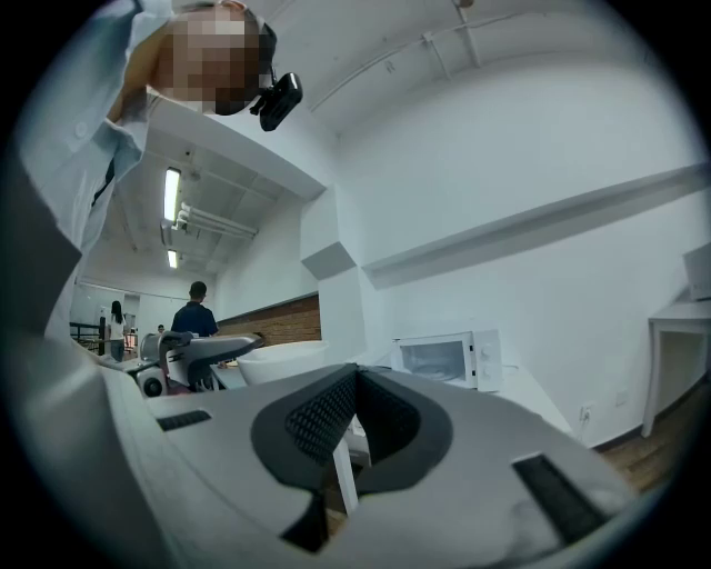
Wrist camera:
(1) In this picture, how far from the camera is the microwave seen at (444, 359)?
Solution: It's roughly 656 mm from the lens.
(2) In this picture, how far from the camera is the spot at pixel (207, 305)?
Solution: It's roughly 3675 mm from the lens.
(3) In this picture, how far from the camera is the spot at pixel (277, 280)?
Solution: It's roughly 1809 mm from the lens.
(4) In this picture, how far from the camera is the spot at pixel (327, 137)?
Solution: It's roughly 1341 mm from the lens.
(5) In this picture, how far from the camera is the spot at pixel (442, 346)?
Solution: It's roughly 659 mm from the lens.
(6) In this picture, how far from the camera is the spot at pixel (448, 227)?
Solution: It's roughly 769 mm from the lens.
